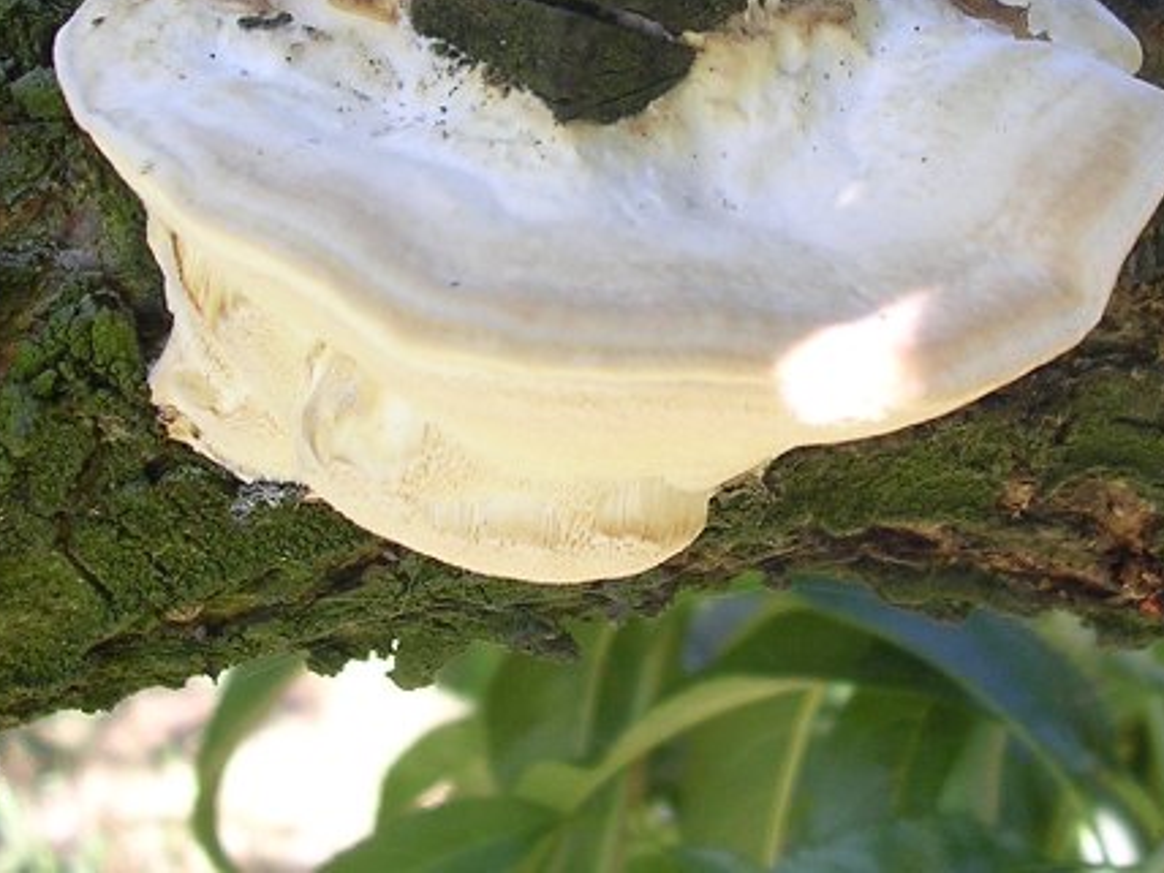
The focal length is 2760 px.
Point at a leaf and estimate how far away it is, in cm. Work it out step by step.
Pixel: (994, 673)
Edges: (806, 583), (1110, 741)
Size in the image = sqrt((1110 - 806)^2 + (741 - 583)^2) = 343 px
Real size ≈ 5.3 cm
Distance from the camera = focal length * real size / size in the image = 2760 * 5.3 / 343 = 42.6 cm
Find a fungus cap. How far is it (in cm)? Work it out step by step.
Pixel: (553, 243)
Edges: (80, 121), (1116, 276)
Size in the image = sqrt((1116 - 80)^2 + (276 - 121)^2) = 1048 px
Real size ≈ 8.9 cm
Distance from the camera = focal length * real size / size in the image = 2760 * 8.9 / 1048 = 23.4 cm
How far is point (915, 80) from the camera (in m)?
0.244
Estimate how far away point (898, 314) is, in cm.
22.4
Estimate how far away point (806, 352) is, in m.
0.219
